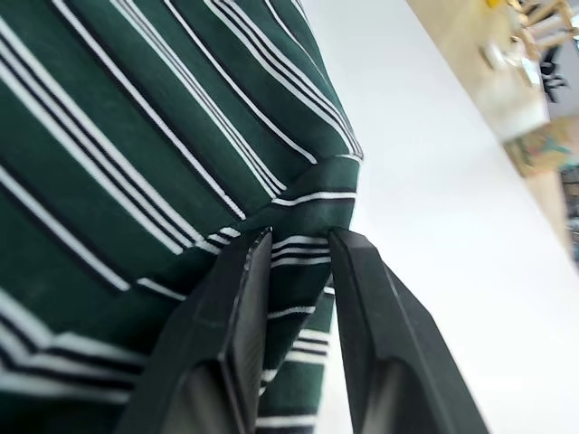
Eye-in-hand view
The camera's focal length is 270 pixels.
farther from camera (pixel (352, 189) vs pixel (67, 252)): pixel (352, 189)
closer to camera (pixel (304, 158) vs pixel (258, 373)): pixel (258, 373)
3D dist pixel (304, 158) to pixel (67, 252): 8.9 cm
pixel (80, 64) depth from viewpoint: 8.4 cm
pixel (365, 300) depth (from camera): 6.1 cm
camera-to-pixel (433, 331) distance: 5.8 cm
